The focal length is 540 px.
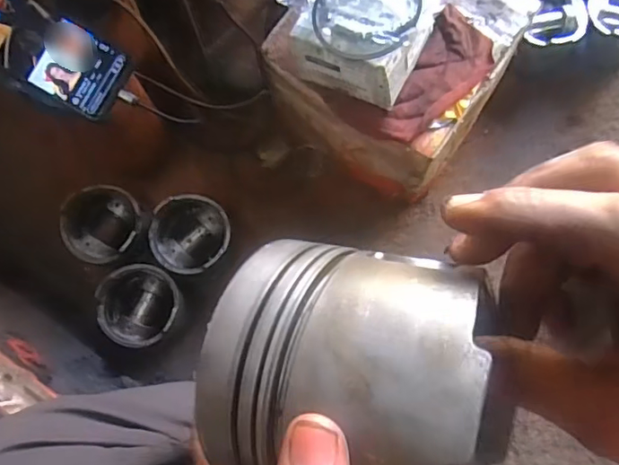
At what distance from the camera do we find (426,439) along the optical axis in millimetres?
135

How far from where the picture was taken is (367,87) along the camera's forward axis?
512 millimetres

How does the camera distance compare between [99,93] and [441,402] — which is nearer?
[441,402]

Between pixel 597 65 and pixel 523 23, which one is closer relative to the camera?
pixel 523 23

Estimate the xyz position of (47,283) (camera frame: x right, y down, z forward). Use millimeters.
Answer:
(-322, 62, 654)

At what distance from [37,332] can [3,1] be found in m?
0.331

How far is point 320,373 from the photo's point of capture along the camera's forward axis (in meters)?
0.151

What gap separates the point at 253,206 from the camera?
0.707 metres

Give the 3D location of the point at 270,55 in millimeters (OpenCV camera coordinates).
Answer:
(-41, -185, 571)

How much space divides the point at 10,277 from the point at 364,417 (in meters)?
0.613

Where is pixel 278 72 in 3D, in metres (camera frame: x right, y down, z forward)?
(-0.033, -0.170, 0.580)

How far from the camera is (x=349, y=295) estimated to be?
0.533ft

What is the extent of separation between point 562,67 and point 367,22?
0.342 meters

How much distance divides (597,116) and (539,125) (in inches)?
3.18

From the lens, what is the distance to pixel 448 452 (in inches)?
5.17

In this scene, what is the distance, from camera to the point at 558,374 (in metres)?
0.161

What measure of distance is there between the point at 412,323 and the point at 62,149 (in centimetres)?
77.0

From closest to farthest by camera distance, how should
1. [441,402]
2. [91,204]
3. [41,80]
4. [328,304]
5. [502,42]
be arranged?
1. [441,402]
2. [328,304]
3. [41,80]
4. [502,42]
5. [91,204]

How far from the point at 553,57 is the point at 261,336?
678mm

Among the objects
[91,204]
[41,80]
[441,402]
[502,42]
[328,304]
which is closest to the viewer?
[441,402]

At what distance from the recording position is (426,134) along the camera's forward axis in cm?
54.0

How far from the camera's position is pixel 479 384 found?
13.4 cm

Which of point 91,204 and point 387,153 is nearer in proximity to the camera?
point 387,153
